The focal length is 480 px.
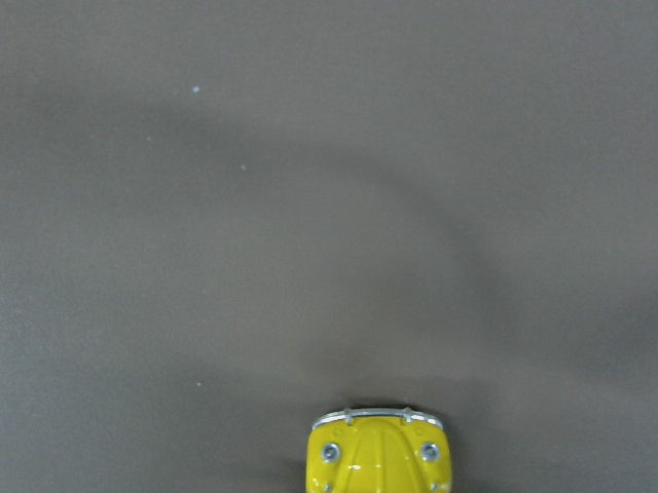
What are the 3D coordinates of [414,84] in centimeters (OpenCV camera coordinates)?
(2.1, -4.1, 11.9)

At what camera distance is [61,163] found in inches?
5.01

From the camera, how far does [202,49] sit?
0.12 meters

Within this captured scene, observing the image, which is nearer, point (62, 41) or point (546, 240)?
point (62, 41)

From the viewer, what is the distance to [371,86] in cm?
11.9

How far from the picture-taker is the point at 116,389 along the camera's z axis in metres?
0.16

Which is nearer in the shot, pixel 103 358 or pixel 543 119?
pixel 543 119

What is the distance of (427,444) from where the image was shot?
0.15 m

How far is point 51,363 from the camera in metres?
0.16

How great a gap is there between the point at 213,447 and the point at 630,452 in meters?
0.15

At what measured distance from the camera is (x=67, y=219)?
0.440ft

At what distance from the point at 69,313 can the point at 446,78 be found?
0.13 m

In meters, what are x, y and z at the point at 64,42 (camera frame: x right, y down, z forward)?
(-0.064, -0.050, 0.115)

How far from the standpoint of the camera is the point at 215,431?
170mm

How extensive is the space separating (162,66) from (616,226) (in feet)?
0.43

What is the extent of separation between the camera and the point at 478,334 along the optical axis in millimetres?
152

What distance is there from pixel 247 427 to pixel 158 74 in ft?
0.39

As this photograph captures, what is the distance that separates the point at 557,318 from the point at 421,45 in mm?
93

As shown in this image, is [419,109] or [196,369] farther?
[196,369]

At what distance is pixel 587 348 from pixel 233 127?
130mm

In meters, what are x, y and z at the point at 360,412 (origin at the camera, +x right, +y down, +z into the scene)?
(0.010, 0.054, 0.156)
